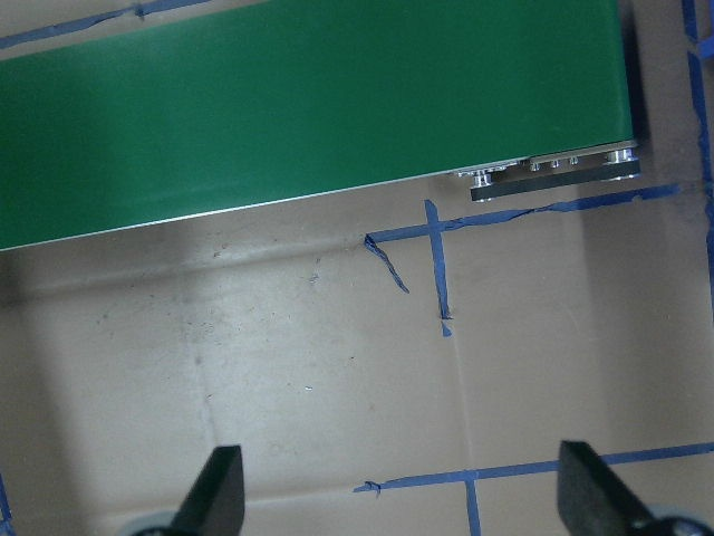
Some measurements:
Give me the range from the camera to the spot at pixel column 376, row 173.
39.8 cm
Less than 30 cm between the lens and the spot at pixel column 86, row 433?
no
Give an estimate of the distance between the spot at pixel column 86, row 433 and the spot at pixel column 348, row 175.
38.0 cm
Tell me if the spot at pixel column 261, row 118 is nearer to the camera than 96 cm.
yes
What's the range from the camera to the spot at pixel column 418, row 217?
46.9 cm
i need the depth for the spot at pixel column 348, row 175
40.0 cm
